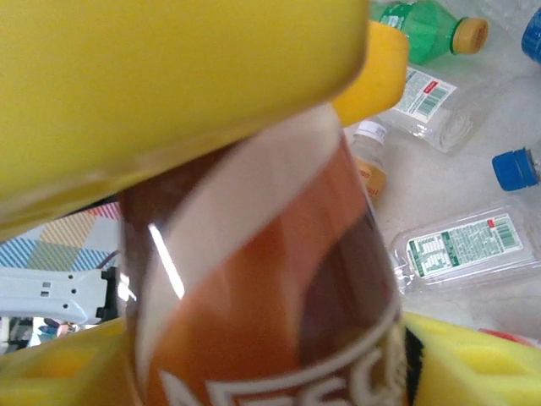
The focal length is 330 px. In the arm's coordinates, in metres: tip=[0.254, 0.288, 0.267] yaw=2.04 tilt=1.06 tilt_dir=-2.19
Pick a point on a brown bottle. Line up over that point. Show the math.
Brown bottle: at (279, 339)
Spot straight below the gripper: (472, 342)
Offset right in the picture ≈ 0.027 m (as if seen from straight overhead; perspective puts the point's pixel left of the landing spot)
Offset up in the picture ≈ -0.005 m
Picture right, in the arm's axes = (cos(yaw), sin(yaw)) = (cos(2.04), sin(2.04)) = (-0.452, 0.892)
Picture up, in the arm's axes = (-sin(yaw), cos(yaw)) = (-0.892, -0.452)
Move = offset right · picture right + offset up · picture up = 0.027 · (-0.452, 0.892) + (-0.005) · (-0.892, -0.452) = (-0.008, 0.026) m
New position = tip + move = (0.254, 0.288) + (-0.008, 0.026) = (0.246, 0.314) m
Length of the move = √((-0.008)² + 0.026²) = 0.027 m
Lined up before the move (within 0.02 m)? 0.027 ≥ 0.02, so no
